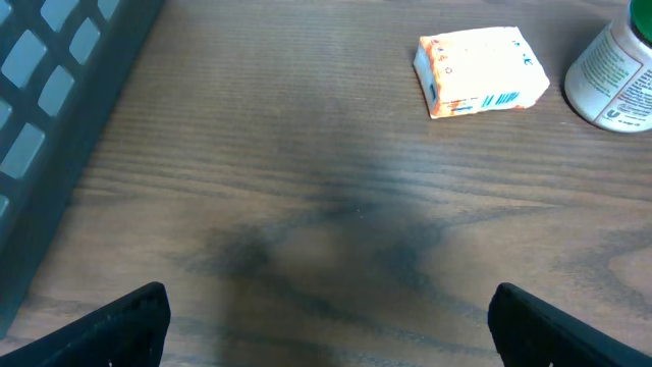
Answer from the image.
The forward distance from the fingertips along the gripper's pointing direction to the jar is 0.141 meters.
Along the gripper's own axes, the small cube is offset from the fingertips by 0.097 meters to the right, 0.044 meters up and 0.147 meters forward.
From the hand's current position, the jar is to the right.
